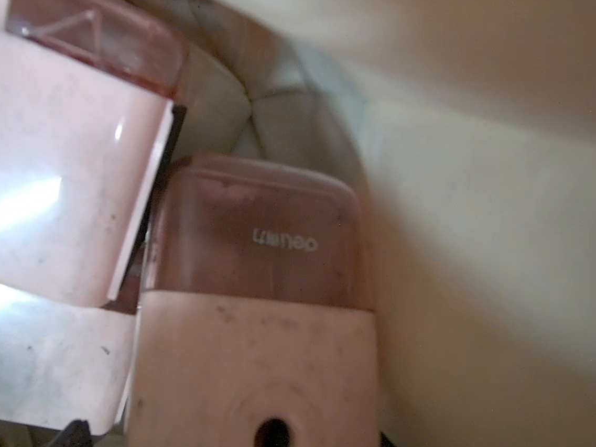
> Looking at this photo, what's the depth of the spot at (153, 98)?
2.8 inches
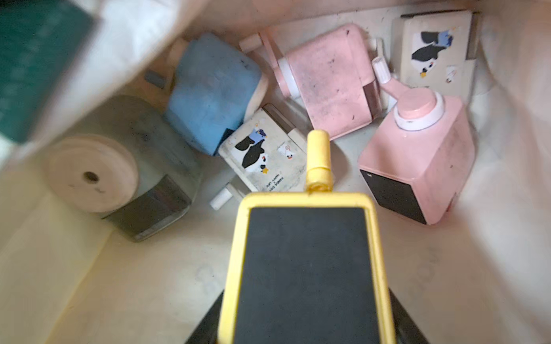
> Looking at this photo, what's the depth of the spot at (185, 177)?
8.1 inches
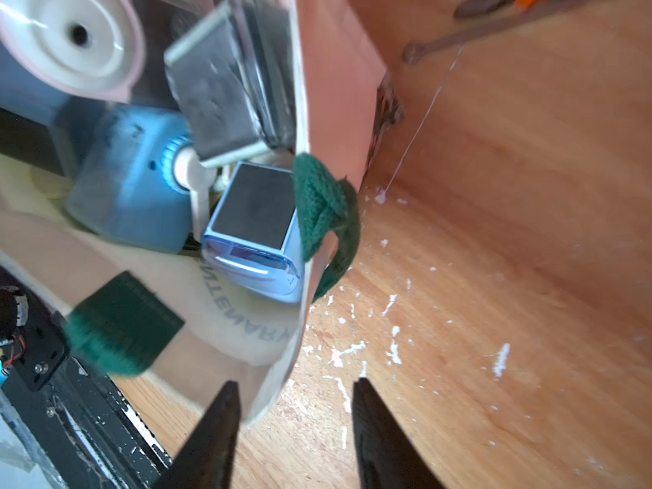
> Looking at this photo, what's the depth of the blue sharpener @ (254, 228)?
5.5 inches
